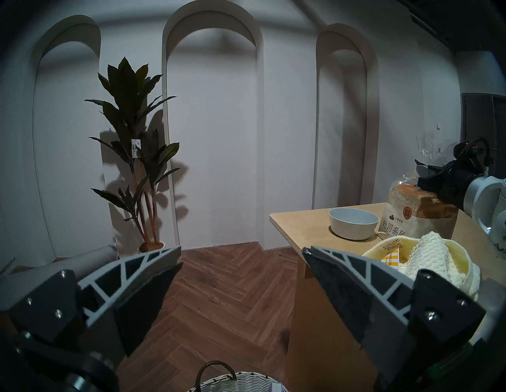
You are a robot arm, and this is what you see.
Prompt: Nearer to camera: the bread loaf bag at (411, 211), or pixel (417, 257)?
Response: pixel (417, 257)

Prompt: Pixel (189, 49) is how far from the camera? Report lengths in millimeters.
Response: 1472

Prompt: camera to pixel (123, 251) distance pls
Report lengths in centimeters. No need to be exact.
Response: 151

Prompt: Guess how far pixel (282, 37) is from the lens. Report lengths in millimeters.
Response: 1454

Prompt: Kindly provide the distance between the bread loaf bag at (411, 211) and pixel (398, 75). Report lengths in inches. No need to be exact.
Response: 98

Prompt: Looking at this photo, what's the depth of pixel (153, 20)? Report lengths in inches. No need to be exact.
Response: 47

